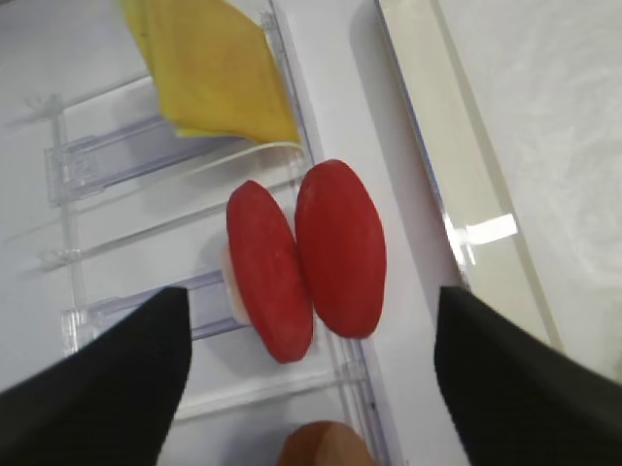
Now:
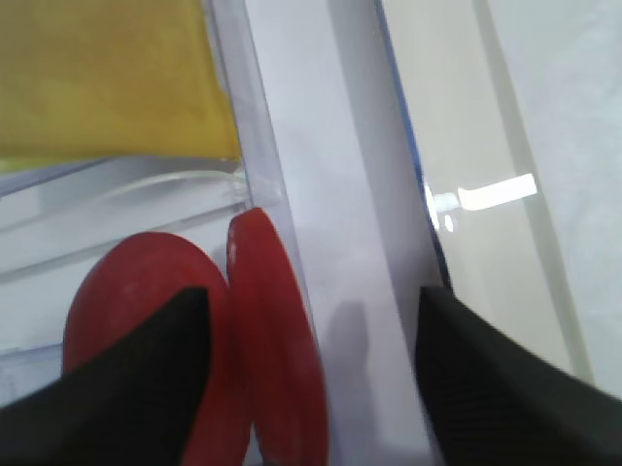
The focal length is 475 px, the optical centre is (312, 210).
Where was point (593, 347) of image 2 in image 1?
[531, 246]
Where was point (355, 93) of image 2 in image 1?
[372, 102]
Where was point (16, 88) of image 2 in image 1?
[187, 88]
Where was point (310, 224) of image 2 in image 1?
hidden
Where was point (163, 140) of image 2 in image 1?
[258, 126]
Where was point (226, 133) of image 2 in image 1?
[289, 128]
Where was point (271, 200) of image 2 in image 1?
hidden
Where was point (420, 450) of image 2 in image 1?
[427, 328]
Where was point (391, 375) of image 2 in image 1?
[405, 281]
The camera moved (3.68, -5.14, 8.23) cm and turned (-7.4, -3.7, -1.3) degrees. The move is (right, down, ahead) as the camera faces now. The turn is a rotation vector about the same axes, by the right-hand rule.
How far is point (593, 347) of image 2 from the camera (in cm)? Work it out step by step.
Same point in image 1: (531, 246)
Lens distortion: small
Without the rotation = (531, 246) rotated by (7.4, 3.7, 1.3) degrees = (569, 190)
Parallax in y = 190 - 347 = -157 px
Pixels from centre = 190 - 210 = -20 px
Depth = (focal length * move down - pixels from centre * move ahead) / parallax = (475 * (-5.14) - (-20) * 8.23) / (-157) = (-2441.5 - (-164.6)) / (-157) = -2276.9 / (-157) = 14.5 cm
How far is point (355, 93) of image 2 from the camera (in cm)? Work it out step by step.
Same point in image 1: (372, 102)
Lens distortion: small
Without the rotation = (372, 102) rotated by (7.4, 3.7, 1.3) degrees = (410, 35)
Parallax in y = 35 - 93 = -58 px
Pixels from centre = 35 - 210 = -175 px
Depth = (focal length * move down - pixels from centre * move ahead) / parallax = (475 * (-5.14) - (-175) * 8.23) / (-58) = (-2441.5 - (-1440.25)) / (-58) = -1001.25 / (-58) = 17.3 cm
